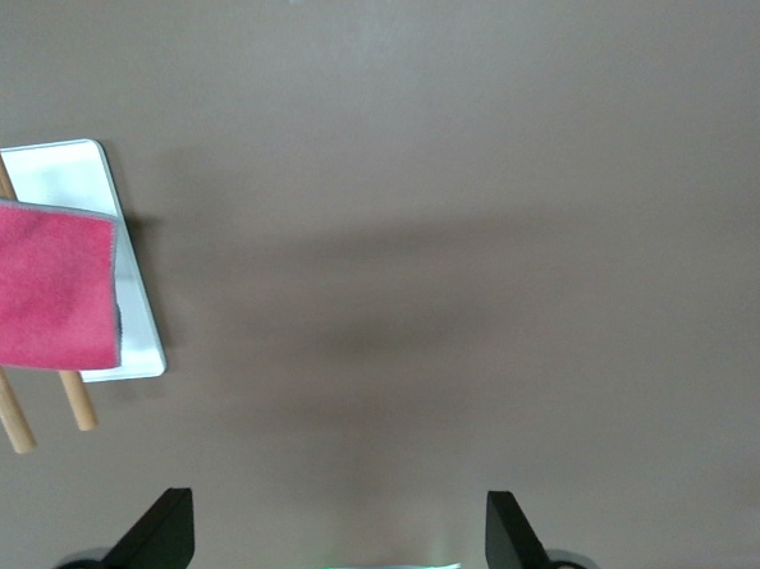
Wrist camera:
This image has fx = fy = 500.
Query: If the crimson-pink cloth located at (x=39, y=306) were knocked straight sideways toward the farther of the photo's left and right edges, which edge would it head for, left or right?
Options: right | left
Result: right
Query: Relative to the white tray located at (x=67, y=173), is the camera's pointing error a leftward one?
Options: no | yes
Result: no
